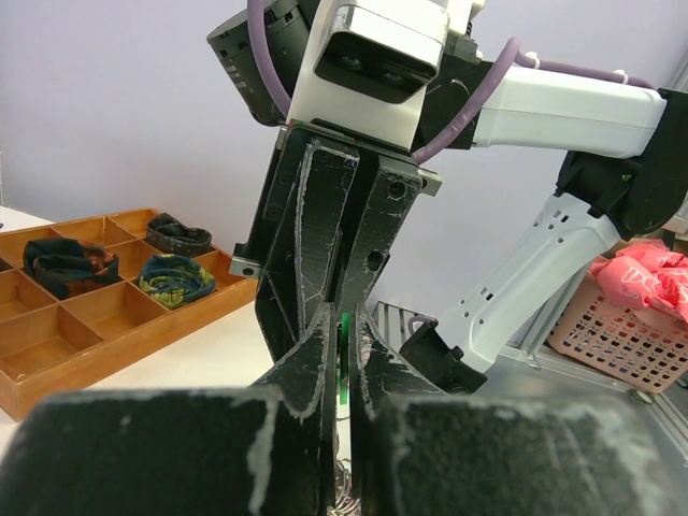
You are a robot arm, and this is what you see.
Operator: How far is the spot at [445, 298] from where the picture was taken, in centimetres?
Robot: Maybe 77.1 centimetres.
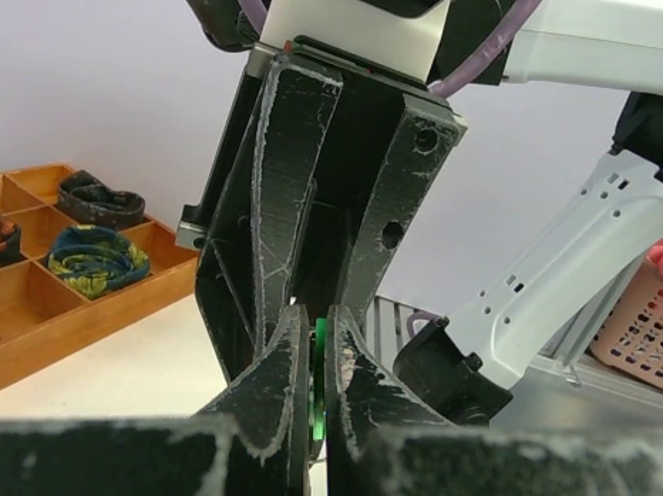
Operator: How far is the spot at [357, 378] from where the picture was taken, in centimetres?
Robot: Maybe 9.4 centimetres.
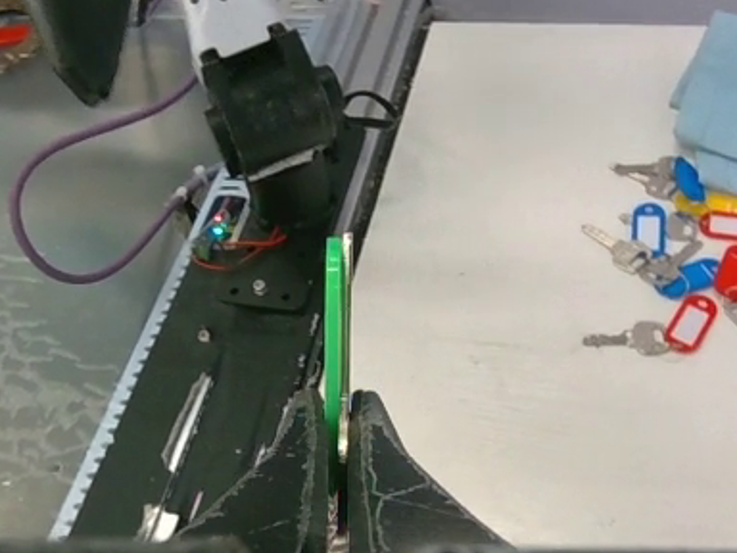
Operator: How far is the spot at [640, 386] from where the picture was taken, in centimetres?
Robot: Maybe 46.5 centimetres.
